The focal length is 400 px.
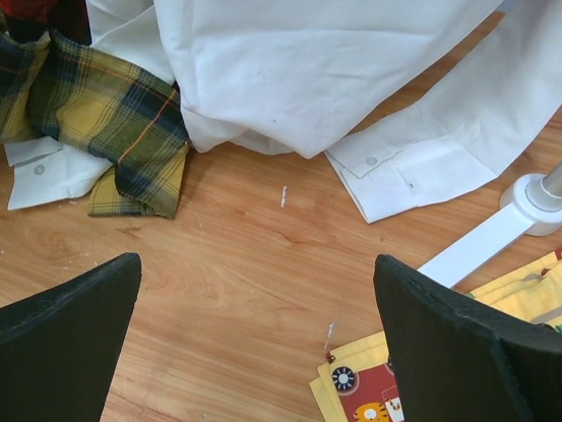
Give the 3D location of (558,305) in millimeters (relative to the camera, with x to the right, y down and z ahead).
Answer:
(234, 80, 335)

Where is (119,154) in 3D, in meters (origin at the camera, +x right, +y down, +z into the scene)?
(-0.151, -0.053, 0.364)

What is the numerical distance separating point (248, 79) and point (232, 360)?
8.92 inches

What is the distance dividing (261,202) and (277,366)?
0.529ft

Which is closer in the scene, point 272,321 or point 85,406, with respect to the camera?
point 85,406

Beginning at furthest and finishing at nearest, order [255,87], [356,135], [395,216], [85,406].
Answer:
[356,135] > [395,216] > [255,87] > [85,406]

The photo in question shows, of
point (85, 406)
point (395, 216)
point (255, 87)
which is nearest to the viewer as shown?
point (85, 406)

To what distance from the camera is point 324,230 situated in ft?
1.292

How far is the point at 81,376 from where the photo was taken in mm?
105

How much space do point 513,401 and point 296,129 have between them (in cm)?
28.2

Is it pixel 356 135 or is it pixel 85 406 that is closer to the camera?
pixel 85 406

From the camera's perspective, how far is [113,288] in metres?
0.126

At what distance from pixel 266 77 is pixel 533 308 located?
294 millimetres

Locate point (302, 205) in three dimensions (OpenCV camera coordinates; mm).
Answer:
(22, -5, 408)

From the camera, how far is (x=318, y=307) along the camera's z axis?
354mm

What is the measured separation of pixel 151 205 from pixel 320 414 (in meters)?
0.238

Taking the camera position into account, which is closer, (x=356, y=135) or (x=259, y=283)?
(x=259, y=283)

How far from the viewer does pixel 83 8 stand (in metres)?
0.358

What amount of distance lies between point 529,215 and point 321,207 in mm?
197

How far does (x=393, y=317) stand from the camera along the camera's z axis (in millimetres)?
129

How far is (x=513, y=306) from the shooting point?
1.125 feet

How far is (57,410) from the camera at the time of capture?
9.3 centimetres

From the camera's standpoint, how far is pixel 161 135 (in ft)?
1.240
